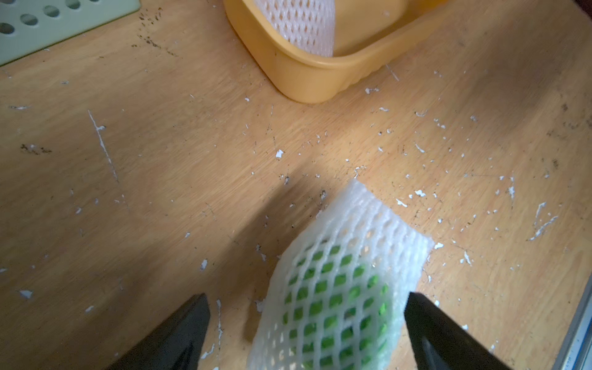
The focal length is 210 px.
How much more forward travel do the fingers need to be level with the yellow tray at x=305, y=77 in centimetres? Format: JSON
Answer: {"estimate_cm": 11.2}
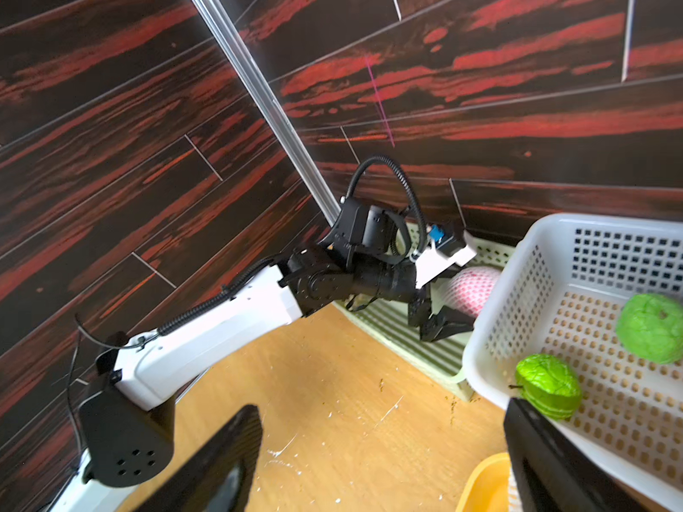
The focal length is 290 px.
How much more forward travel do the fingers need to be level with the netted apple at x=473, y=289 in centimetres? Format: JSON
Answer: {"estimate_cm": 29.0}
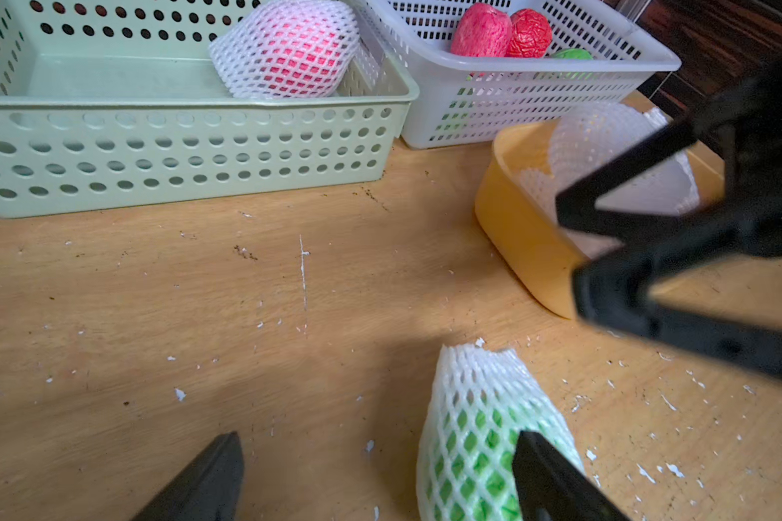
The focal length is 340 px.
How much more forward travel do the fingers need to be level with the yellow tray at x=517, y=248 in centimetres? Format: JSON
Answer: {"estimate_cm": 17.6}
